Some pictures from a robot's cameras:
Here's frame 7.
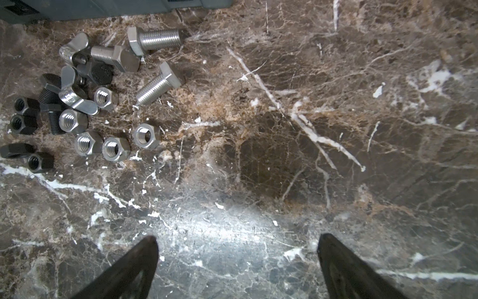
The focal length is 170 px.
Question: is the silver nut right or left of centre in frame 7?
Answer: left

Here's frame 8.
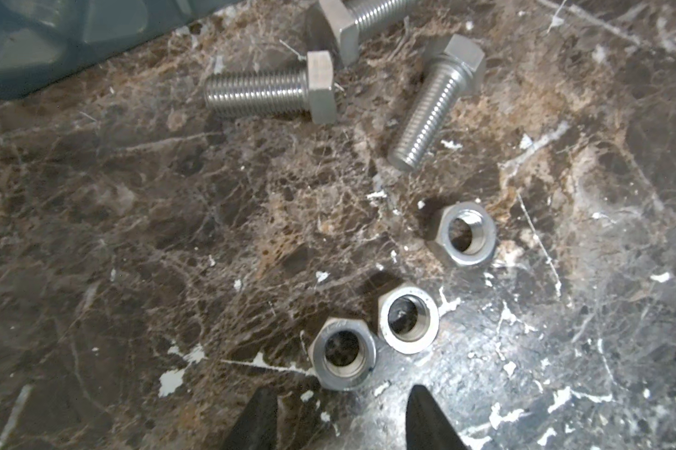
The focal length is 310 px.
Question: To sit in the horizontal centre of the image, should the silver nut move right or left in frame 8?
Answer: left

